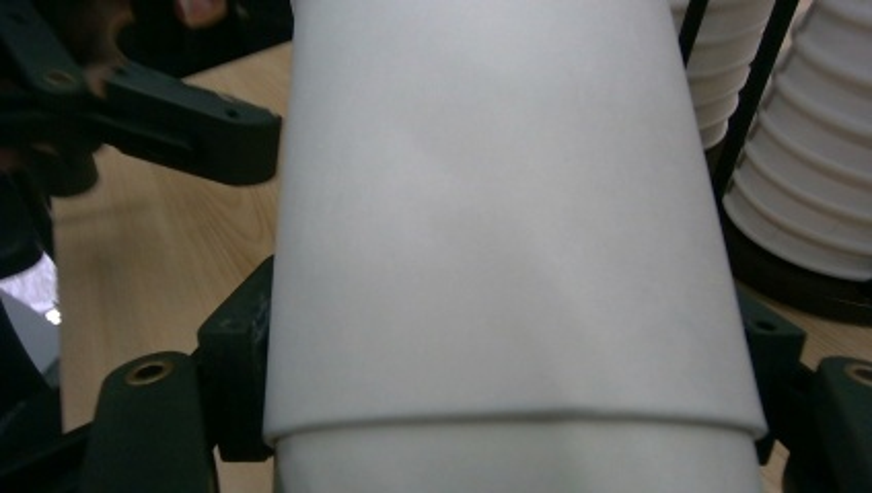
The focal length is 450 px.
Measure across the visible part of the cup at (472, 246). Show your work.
Real span ≈ 7.1 cm
Endpoints: (278, 246), (722, 246)
Span in pixels = 722 - 278 = 444 px
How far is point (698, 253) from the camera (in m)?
0.066
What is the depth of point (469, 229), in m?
0.061
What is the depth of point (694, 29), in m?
0.174
